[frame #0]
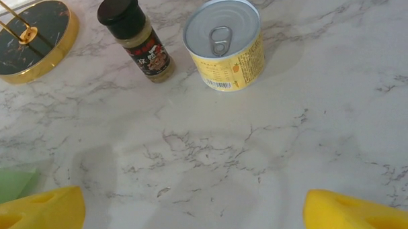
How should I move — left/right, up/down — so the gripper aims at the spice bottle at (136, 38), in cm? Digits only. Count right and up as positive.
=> (-6, +2)
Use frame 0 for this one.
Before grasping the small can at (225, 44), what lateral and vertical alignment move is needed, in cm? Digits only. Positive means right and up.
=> (+3, +2)
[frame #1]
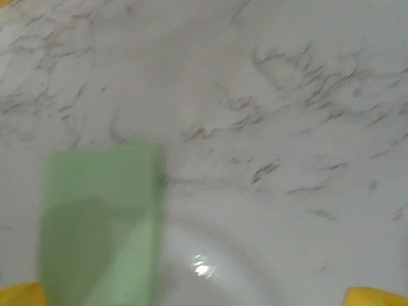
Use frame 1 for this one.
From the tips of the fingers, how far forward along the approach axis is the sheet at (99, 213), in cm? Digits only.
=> 13
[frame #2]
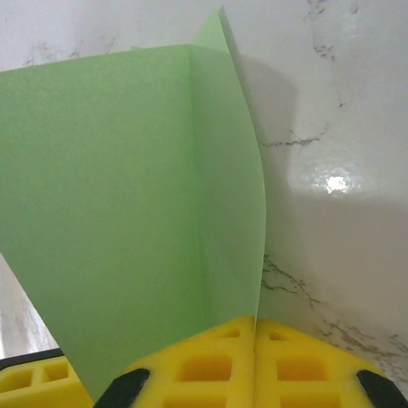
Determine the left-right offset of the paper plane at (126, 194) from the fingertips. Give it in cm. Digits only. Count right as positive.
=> -4
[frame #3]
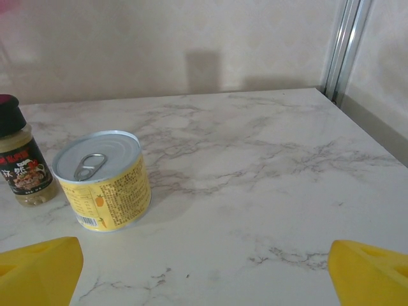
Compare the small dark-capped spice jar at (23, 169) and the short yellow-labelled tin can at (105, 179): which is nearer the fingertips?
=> short yellow-labelled tin can
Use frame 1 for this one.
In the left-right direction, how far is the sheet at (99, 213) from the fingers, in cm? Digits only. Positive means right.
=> -6
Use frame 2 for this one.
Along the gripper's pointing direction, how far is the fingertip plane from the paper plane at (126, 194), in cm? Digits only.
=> 2
